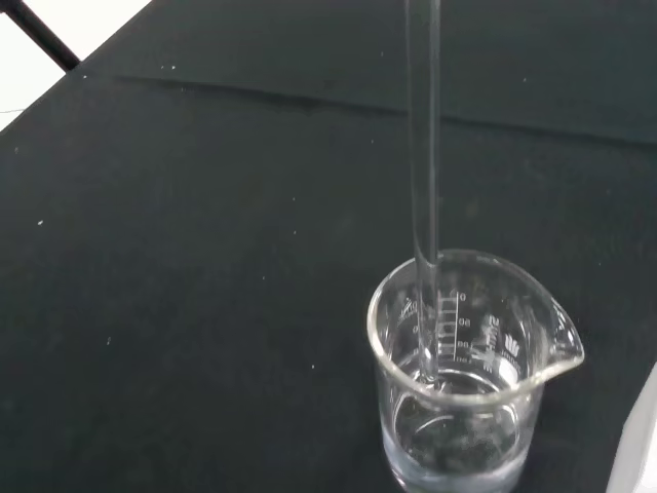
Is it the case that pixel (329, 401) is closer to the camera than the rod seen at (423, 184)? Yes
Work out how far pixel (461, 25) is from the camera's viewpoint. 55.4 cm
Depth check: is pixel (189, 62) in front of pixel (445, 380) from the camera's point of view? No
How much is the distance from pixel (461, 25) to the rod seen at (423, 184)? 21.2 cm
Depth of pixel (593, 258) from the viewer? 36.2 cm
